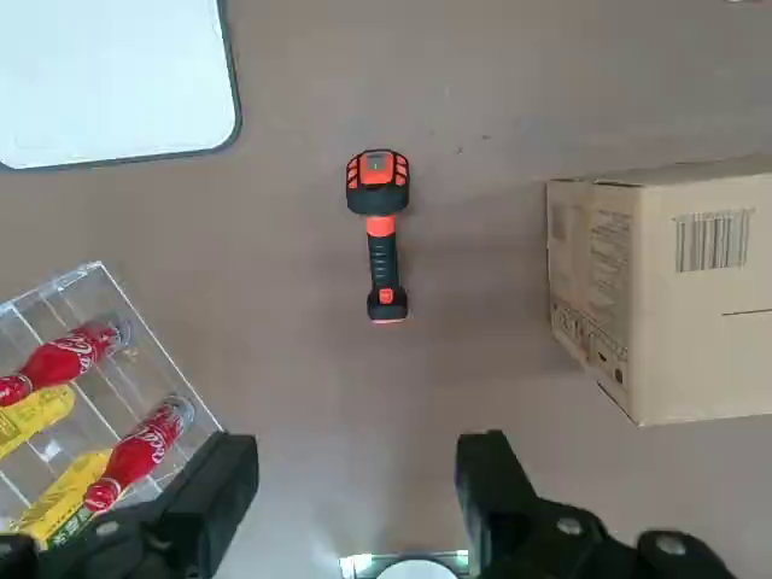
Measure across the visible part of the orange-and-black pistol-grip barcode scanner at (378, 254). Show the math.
Actual size ≈ 19.8 cm
Endpoints: (378, 150), (378, 322)
Size in pixels = 322 - 150 = 172 px
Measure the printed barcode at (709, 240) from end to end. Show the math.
Actual size ≈ 5.3 cm
Endpoints: (677, 244), (748, 237)
Size in pixels = √((748 - 677)² + (244 - 237)²) = 71 px
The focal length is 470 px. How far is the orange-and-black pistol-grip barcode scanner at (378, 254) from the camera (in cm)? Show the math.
Distance = focal length × actual size / size in pixels = 470 × 19.8 / 172 = 54.1 cm
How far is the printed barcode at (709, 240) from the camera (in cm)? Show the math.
Distance = focal length × actual size / size in pixels = 470 × 5.3 / 71 = 35.1 cm
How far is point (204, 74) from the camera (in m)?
0.54
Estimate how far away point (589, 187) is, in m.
0.44
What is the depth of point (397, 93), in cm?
54.5
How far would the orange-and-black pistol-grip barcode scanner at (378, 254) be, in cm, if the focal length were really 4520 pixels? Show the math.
Distance = focal length × actual size / size in pixels = 4520 × 19.8 / 172 = 520.3 cm
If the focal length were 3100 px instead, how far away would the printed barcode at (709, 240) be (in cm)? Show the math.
Distance = focal length × actual size / size in pixels = 3100 × 5.3 / 71 = 231.4 cm
